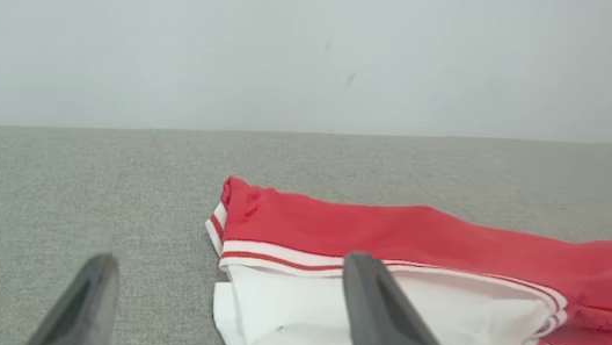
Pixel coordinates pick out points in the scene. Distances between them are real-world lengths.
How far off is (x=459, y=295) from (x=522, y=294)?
2.6 cm

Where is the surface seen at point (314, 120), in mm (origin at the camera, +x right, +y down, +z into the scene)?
(9, -59, 681)

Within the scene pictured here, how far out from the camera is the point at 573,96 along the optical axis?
74.9 centimetres

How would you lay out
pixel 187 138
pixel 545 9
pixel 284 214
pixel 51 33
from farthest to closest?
pixel 545 9
pixel 51 33
pixel 187 138
pixel 284 214

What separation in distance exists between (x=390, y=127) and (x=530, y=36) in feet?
0.596

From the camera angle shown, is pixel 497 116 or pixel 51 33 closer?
pixel 51 33

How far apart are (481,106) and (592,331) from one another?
1.559ft

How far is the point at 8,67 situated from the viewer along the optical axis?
57.6cm

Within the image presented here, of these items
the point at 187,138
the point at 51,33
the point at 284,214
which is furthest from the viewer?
the point at 51,33

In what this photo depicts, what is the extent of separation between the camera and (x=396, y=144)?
0.497 meters

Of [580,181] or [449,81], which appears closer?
[580,181]

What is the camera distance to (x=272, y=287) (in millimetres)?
259

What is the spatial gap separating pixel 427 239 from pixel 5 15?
489mm

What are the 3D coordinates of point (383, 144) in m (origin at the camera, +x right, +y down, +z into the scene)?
(0.063, -0.022, 0.493)

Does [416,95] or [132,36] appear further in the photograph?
[416,95]

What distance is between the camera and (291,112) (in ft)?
2.204

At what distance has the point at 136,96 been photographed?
0.622m

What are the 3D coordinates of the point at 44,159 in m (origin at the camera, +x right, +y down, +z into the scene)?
(-0.187, -0.011, 0.388)

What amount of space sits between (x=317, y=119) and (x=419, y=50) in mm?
134

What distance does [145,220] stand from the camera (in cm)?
32.6

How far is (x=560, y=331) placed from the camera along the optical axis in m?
0.278

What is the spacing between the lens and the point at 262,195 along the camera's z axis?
1.036ft

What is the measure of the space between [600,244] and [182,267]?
0.245 m
